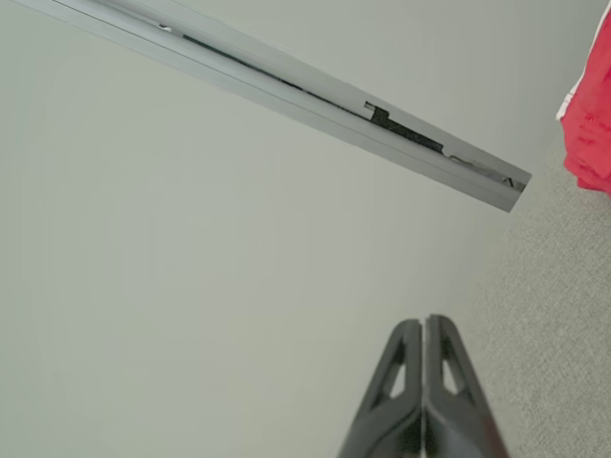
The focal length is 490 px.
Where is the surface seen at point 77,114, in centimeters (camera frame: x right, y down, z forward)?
(-24.4, -12.4, 60.5)

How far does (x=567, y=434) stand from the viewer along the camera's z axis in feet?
0.703

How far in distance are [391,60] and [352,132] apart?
0.300 feet

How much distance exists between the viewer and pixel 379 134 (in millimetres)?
570

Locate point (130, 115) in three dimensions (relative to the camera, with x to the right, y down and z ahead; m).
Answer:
(-0.189, -0.124, 0.603)

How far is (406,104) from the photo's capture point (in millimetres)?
553

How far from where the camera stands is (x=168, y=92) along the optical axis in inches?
22.96

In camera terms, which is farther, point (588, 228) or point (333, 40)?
point (333, 40)

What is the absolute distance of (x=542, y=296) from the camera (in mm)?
283

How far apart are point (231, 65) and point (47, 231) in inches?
12.90

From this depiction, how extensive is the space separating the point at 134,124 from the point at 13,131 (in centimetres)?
13.1

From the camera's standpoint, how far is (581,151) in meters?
0.203

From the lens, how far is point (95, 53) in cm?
56.8

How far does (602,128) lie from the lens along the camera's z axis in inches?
7.48

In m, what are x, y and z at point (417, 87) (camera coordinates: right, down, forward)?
(0.123, -0.159, 0.544)

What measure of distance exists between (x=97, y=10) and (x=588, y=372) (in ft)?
1.810

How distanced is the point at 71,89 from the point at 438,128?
0.399 meters

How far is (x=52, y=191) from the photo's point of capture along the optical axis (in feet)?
2.168

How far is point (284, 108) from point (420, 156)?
0.164 meters
